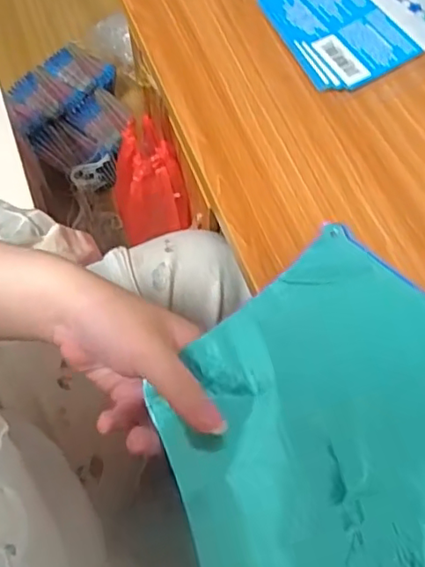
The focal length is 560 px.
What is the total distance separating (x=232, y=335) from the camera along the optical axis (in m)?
0.370

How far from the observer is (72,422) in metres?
0.554

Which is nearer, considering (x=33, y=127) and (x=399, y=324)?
(x=399, y=324)

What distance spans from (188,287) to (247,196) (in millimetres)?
205

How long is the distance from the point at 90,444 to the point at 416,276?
32.6 cm

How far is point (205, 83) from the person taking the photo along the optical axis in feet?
1.442

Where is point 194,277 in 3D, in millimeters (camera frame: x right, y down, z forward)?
(-20, -11, 604)

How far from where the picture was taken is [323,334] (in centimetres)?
37.9

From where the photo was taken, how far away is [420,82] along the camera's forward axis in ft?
1.445

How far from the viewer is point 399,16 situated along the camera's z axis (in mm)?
465

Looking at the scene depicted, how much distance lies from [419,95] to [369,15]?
9.2cm

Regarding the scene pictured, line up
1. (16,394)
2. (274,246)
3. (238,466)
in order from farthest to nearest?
(16,394) > (274,246) > (238,466)

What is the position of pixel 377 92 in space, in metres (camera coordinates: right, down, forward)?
(0.135, -0.156, 0.436)

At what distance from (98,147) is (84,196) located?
0.109 m

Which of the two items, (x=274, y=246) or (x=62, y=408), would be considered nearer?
(x=274, y=246)

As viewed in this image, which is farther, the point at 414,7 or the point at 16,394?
the point at 16,394

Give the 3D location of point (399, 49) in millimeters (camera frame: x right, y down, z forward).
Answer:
(161, -200, 451)

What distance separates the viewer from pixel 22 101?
1.166 meters

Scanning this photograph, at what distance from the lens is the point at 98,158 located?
115.0 centimetres

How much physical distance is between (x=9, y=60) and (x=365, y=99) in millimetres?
1617

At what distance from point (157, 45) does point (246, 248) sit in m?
0.210

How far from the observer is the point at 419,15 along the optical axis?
0.463 m

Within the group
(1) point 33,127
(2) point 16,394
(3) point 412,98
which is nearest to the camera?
(3) point 412,98
